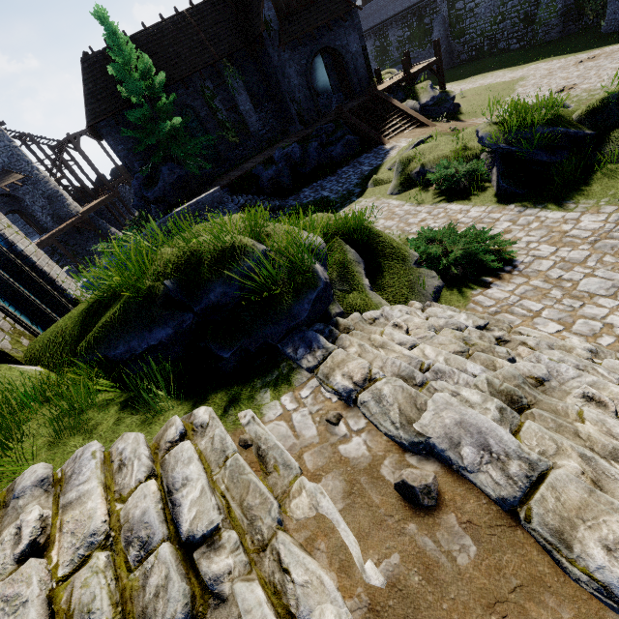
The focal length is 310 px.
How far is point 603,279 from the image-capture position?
209 inches

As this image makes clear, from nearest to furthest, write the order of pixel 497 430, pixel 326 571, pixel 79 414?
pixel 326 571, pixel 497 430, pixel 79 414

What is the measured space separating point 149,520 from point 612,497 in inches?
127

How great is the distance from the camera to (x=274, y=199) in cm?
1817

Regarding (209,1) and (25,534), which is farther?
(209,1)

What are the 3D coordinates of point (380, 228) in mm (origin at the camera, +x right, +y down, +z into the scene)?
(2462, -2797, 10719)

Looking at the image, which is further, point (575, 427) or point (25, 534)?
point (575, 427)

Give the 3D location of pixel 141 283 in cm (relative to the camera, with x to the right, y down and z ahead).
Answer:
(-243, -37, 448)

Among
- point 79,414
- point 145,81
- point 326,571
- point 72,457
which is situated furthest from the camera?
point 145,81

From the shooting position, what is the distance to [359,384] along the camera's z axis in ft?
11.0

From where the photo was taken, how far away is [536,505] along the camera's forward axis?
6.77 ft

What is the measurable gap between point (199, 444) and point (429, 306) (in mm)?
4666

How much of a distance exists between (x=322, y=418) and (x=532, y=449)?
1.82 meters

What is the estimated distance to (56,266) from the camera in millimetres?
8688

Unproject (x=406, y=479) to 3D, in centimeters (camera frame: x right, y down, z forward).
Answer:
(75, 130, 238)

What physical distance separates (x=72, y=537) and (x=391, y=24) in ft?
199

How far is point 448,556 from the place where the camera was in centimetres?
203

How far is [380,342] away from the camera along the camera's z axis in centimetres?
420

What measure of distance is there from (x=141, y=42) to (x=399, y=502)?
28.1m

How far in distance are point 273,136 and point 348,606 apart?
89.9ft

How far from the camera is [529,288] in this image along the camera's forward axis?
18.9ft

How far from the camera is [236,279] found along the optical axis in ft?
14.6

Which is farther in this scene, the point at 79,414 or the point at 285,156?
the point at 285,156
